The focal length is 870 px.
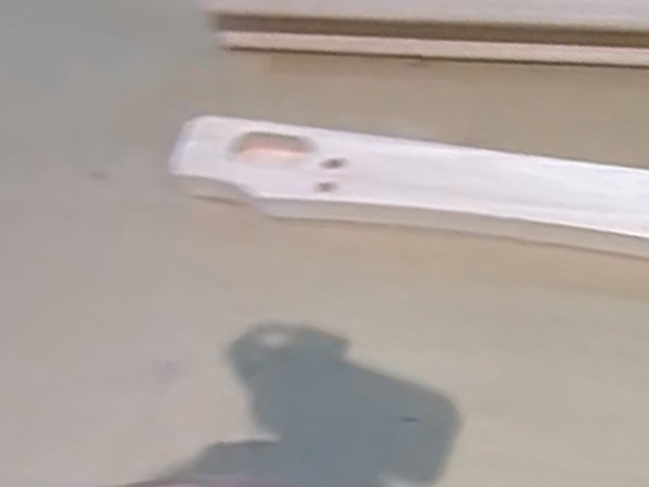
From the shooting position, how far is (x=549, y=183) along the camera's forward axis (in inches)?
23.83

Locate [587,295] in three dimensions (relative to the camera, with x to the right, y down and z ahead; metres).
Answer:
(0.177, 0.035, 0.565)

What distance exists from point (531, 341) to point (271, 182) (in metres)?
0.217

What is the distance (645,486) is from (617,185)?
21.4 centimetres

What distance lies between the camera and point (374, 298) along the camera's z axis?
589 millimetres

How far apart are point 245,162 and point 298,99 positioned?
11.3cm

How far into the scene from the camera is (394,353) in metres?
0.566

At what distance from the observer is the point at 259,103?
749 mm

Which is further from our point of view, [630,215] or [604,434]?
[630,215]

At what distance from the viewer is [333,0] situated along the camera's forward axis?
703 mm

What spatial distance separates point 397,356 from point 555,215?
15.0 centimetres

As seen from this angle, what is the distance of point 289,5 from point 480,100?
16.5 centimetres

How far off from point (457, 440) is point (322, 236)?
0.580 feet

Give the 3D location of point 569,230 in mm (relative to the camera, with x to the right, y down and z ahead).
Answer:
(170, -9, 587)

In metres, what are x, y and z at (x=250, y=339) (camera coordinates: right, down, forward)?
(-0.046, 0.065, 0.591)

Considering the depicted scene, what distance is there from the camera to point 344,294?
595mm

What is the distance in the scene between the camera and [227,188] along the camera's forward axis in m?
0.654

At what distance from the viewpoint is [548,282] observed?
1.876 ft

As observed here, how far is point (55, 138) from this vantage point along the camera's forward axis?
0.732m
